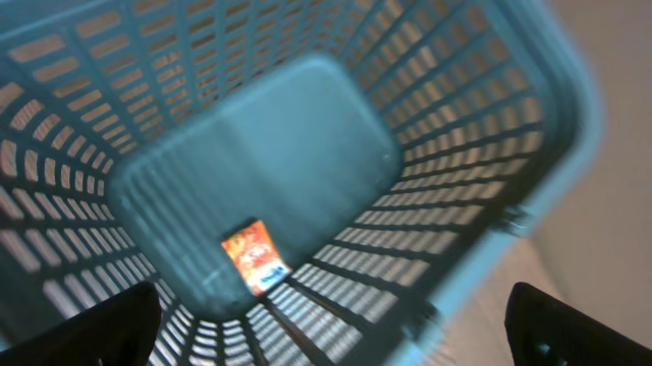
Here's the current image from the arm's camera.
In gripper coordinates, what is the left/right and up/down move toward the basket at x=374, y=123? 7.0 centimetres to the right, 6.5 centimetres down.
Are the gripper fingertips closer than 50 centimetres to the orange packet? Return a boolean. True
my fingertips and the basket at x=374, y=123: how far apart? 42.4 centimetres.
